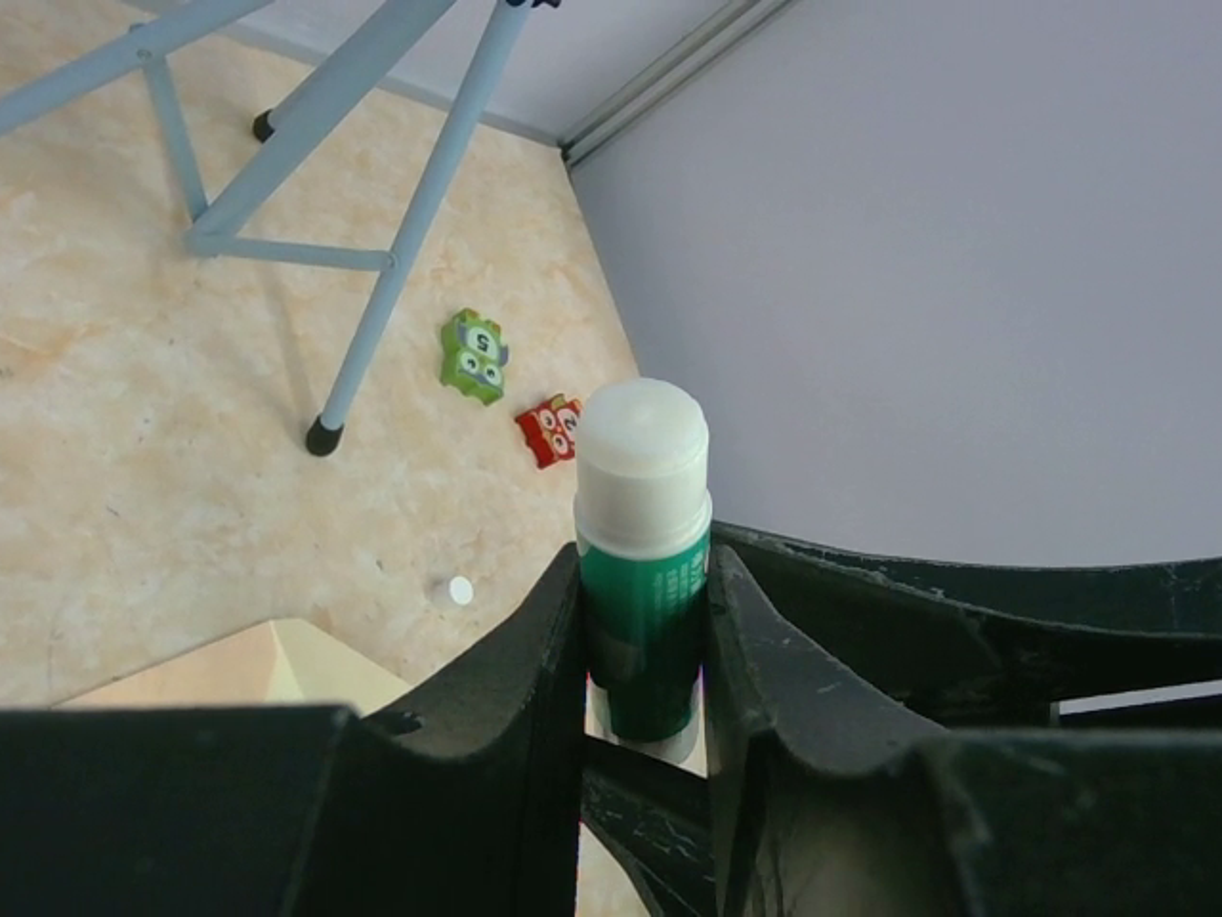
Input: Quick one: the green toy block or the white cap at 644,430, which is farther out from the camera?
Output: green toy block
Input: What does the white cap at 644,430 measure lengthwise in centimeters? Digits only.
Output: 2.4
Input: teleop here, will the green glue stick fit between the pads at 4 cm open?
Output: yes
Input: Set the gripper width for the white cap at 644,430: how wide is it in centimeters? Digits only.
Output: 1.6
